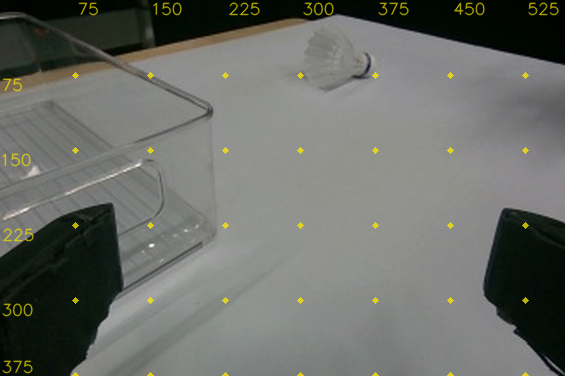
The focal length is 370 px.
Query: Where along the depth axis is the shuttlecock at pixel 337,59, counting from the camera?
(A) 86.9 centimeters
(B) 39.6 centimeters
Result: (B)
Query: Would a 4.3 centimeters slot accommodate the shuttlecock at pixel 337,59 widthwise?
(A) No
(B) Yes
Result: (A)
